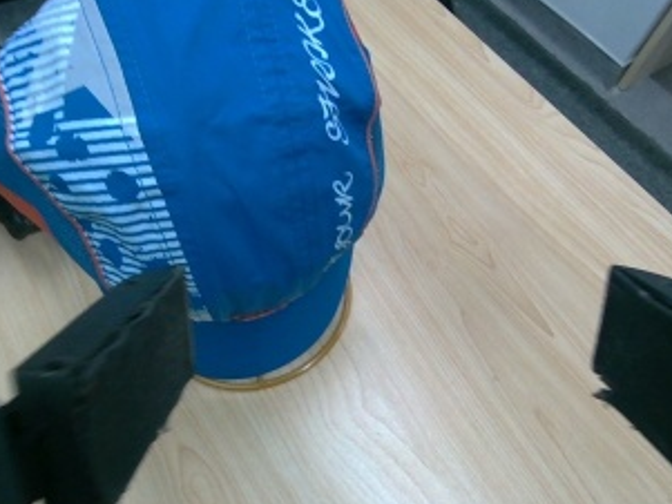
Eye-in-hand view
In terms of distance from the camera, by what margin does the spot at pixel x=449, y=103 exceed the spot at pixel x=456, y=237?
=> About 7.6 centimetres
How far are the spot at pixel x=501, y=491 and the spot at pixel x=465, y=54 from each other?
=> About 43.7 centimetres
The spot at pixel x=155, y=389 and the spot at pixel x=449, y=103: distance?
=> About 47.5 centimetres
Looking at this photo, what's the depth of the spot at pixel x=251, y=420?
=> About 33.9 centimetres
Looking at this photo, what's the depth of the spot at pixel x=338, y=14?
=> About 18.9 centimetres
What's the z-distance of the spot at pixel x=155, y=389 from the camera?
=> About 7.9 centimetres
The spot at pixel x=501, y=491 vs the spot at pixel x=465, y=54, which is nearer the lens?
=> The spot at pixel x=501, y=491
Estimate the true distance between the spot at pixel x=456, y=237 and the spot at pixel x=338, y=14.
=> About 26.5 centimetres
